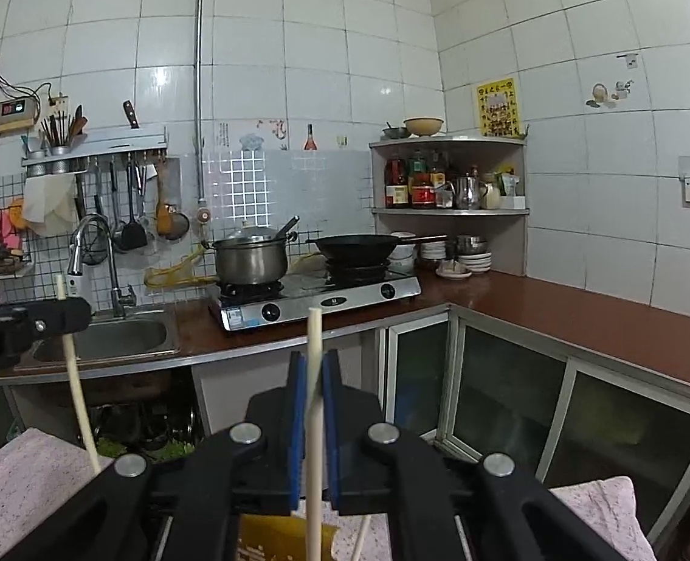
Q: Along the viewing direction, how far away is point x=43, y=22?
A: Looking through the camera, point x=43, y=22 is about 88.1cm away.
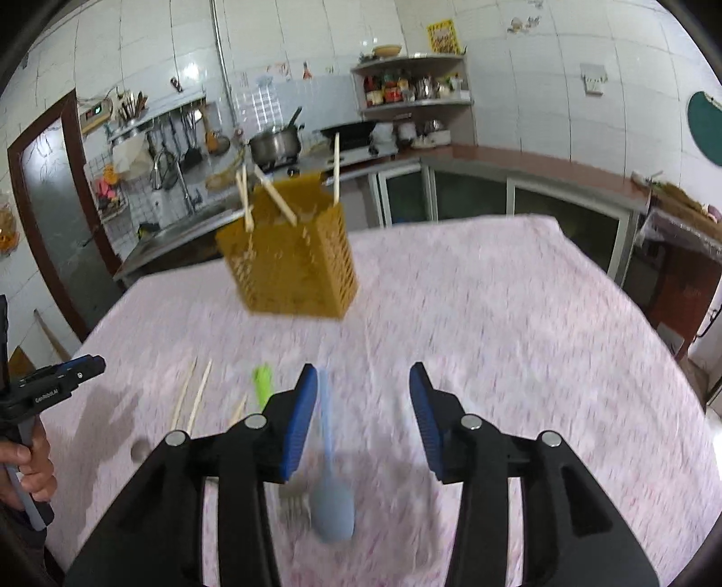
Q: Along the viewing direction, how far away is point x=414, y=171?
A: Looking through the camera, point x=414, y=171 is about 131.8cm away.
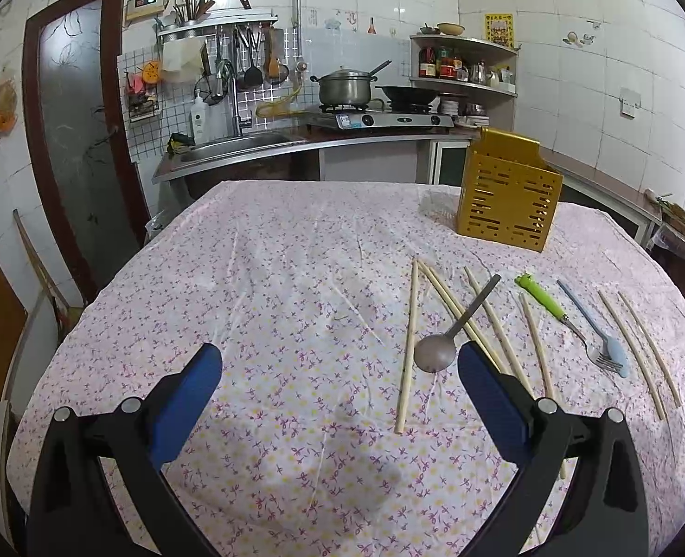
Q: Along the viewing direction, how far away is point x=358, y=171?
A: Looking through the camera, point x=358, y=171 is about 118.5cm away.
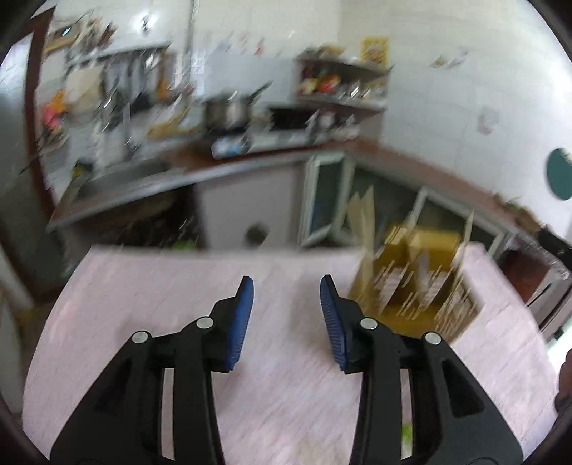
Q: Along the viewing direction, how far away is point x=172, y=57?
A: Looking through the camera, point x=172, y=57 is about 80.0cm away.
